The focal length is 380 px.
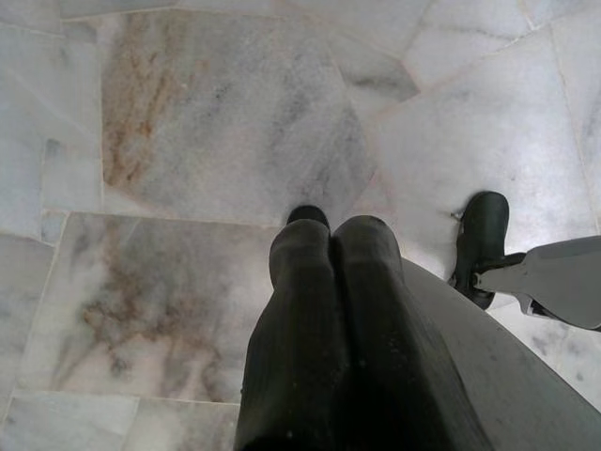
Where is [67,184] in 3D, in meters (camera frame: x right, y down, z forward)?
(-0.370, -0.071, 0.591)

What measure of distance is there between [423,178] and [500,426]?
1.766ft

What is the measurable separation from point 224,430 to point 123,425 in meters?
0.177

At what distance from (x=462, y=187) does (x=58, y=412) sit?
77.5 centimetres

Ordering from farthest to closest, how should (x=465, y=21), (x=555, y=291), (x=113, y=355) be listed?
(x=113, y=355)
(x=465, y=21)
(x=555, y=291)

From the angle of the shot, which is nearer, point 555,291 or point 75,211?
point 555,291

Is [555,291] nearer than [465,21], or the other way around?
[555,291]

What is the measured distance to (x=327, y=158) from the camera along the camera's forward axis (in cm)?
58.9

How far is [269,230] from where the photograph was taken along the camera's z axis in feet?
1.997

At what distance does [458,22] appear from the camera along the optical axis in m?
0.553

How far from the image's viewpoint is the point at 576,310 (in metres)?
0.354

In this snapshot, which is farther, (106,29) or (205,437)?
(205,437)

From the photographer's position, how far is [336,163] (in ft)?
1.937

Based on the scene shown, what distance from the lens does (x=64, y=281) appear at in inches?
24.23

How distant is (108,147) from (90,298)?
250 millimetres

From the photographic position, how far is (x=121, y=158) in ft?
1.928

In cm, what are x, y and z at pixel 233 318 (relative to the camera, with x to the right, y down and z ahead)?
(-11.5, 14.8, 63.4)

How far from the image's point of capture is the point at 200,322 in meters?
0.635

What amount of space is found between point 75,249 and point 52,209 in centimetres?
7.3

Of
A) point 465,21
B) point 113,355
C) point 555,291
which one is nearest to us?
point 555,291

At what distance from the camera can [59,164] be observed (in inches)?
23.05

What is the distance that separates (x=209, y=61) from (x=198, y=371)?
1.656 feet

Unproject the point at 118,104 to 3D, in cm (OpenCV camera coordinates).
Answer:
(-28.1, -19.1, 57.4)
